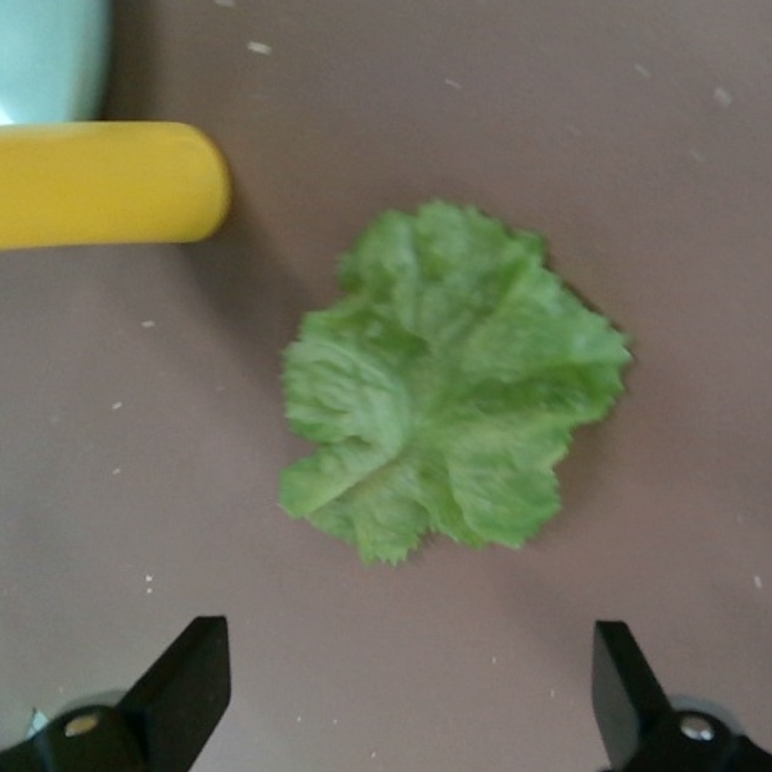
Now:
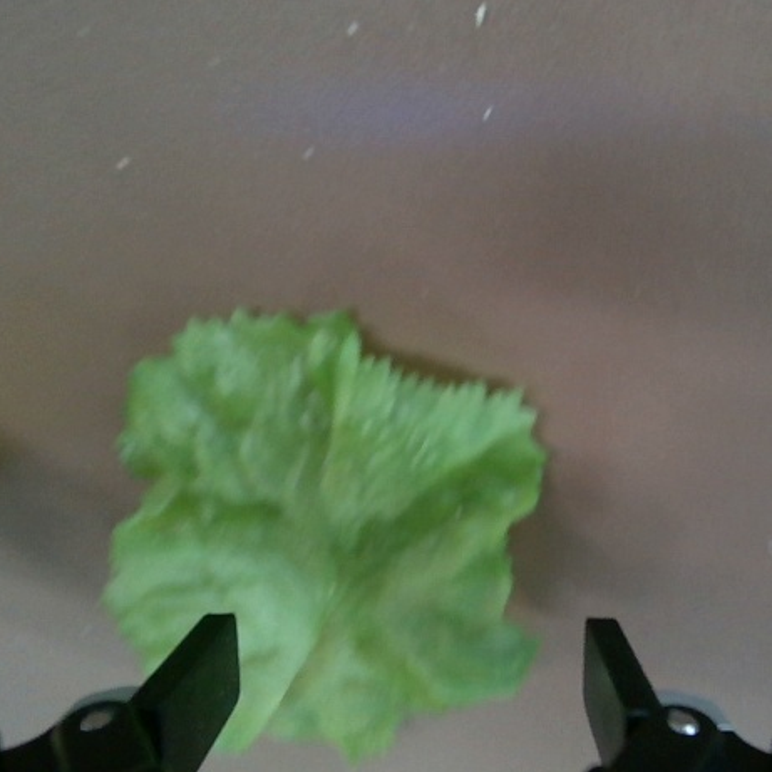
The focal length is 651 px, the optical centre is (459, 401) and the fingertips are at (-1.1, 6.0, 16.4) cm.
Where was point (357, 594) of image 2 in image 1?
[444, 431]
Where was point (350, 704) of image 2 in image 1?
[389, 517]
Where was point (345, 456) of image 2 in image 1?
[504, 322]
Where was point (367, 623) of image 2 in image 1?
[435, 459]
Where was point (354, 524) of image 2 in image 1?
[472, 378]
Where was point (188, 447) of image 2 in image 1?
[391, 279]
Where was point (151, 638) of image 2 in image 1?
[299, 392]
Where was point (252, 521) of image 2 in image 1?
[398, 350]
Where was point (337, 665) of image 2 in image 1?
[397, 482]
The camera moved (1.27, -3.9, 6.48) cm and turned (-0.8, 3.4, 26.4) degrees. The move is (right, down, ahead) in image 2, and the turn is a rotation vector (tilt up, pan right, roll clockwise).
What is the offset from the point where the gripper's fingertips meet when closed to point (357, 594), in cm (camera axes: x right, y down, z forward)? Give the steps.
Same point in image 1: (444, 431)
Lens distortion: small
Corrected for the turn = (444, 431) rotated by (0.8, -3.4, -26.4) degrees = (420, 435)
Parallax in y = 435 - 594 = -159 px
Pixels from centre = 435 - 401 = 34 px
Depth = (focal length · move down - pixels from centre · move ahead) / parallax = (651 · (-3.9) - 34 · 6.48) / (-159) = (-2538.9 - 220.32) / (-159) = -2759.22 / (-159) = 17.4 cm
Right of the camera = (x - centre x) · depth / focal length = (357 - 459) · 17.4 / 651 = -2.7 cm
Down from the camera = (y - centre y) · depth / focal length = (594 - 401) · 17.4 / 651 = 5.2 cm
From the fingertips = (right, down, depth) - fingertips = (-2.7, 5.2, 17.4) - (-1.1, 6.0, 16.4) = (-1.6, -0.8, 1.0) cm
Between the fingers? maybe
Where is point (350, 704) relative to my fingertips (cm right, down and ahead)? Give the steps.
Same point in image 1: (389, 517)
Lens distortion: small
Corrected for the turn = (389, 517) rotated by (0.8, -3.4, -26.4) degrees = (408, 536)
Parallax in y = 536 - 704 = -168 px
Pixels from centre = 536 - 401 = 135 px
Depth = (focal length · move down - pixels from centre · move ahead) / parallax = (651 · (-3.9) - 135 · 6.48) / (-168) = (-2538.9 - 874.8) / (-168) = -3413.7 / (-168) = 20.3 cm
Right of the camera = (x - centre x) · depth / focal length = (350 - 459) · 20.3 / 651 = -3.4 cm
Down from the camera = (y - centre y) · depth / focal length = (704 - 401) · 20.3 / 651 = 9.4 cm
From the fingertips = (right, down, depth) - fingertips = (-3.4, 9.4, 20.3) - (-1.1, 6.0, 16.4) = (-2.3, 3.4, 3.9) cm
Between the fingers? no
